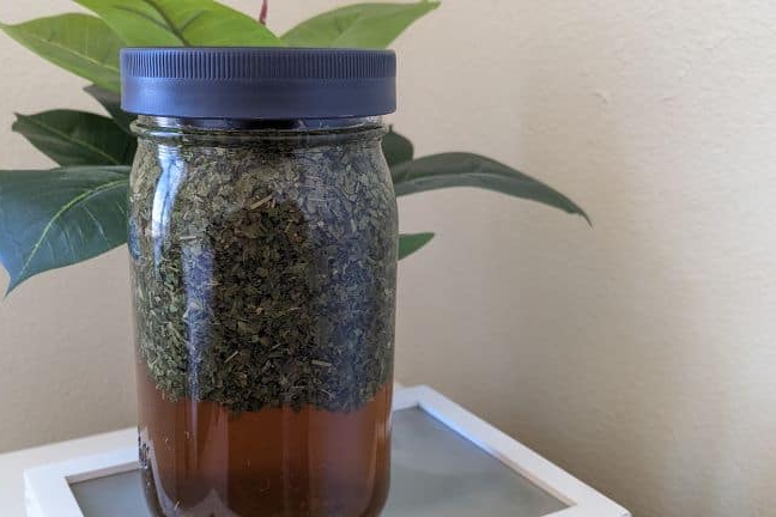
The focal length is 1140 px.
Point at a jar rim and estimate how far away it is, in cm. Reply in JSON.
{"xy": [255, 129], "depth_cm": 37.7}
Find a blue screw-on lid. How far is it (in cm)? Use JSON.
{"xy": [258, 81], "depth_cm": 36.3}
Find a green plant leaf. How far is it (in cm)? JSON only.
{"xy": [476, 176], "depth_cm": 50.2}
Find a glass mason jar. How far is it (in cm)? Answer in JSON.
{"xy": [262, 292], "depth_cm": 38.0}
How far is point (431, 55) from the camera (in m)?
0.678
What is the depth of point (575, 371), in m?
0.619
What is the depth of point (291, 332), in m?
0.386
